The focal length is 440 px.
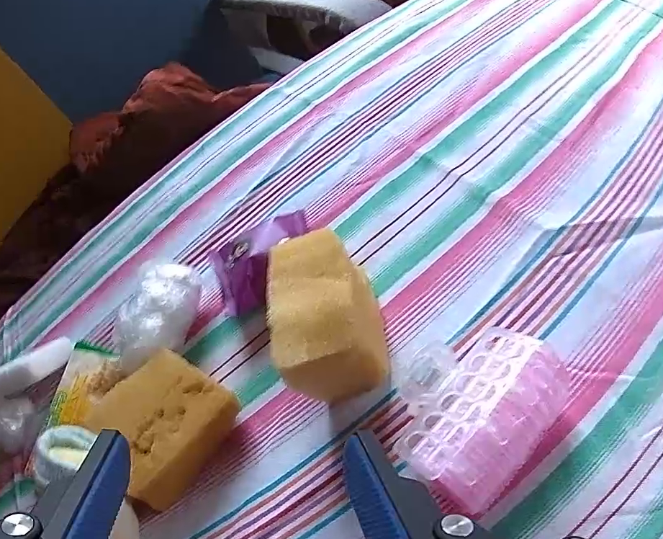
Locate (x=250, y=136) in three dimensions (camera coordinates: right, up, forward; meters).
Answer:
(-0.065, 0.113, 0.358)

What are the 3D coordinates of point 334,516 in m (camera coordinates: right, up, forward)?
(0.005, -0.105, 0.170)

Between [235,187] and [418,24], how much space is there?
24.6 centimetres

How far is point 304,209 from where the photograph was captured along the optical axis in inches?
11.27

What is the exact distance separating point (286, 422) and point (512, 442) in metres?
0.111

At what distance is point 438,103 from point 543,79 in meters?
0.087

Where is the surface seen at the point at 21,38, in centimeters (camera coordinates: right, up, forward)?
(-54.3, 46.4, 59.9)

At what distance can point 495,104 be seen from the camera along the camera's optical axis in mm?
284

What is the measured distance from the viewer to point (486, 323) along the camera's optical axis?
0.661ft

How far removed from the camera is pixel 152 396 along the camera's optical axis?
203 mm

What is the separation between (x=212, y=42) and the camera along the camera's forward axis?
0.781 meters

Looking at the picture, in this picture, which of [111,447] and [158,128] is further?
[158,128]

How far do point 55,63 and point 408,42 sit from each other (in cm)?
66.6

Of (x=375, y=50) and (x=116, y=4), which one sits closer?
(x=375, y=50)

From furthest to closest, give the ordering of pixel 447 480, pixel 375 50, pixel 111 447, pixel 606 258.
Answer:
pixel 375 50
pixel 606 258
pixel 447 480
pixel 111 447

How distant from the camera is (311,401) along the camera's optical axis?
20.8 centimetres

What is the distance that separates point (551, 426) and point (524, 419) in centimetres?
3.4

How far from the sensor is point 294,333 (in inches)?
6.67

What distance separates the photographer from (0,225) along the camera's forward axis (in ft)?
2.343

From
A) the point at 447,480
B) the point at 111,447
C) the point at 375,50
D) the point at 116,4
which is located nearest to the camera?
the point at 111,447

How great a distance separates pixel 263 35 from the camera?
3.683ft

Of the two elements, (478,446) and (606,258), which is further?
(606,258)

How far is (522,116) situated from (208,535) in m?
0.312
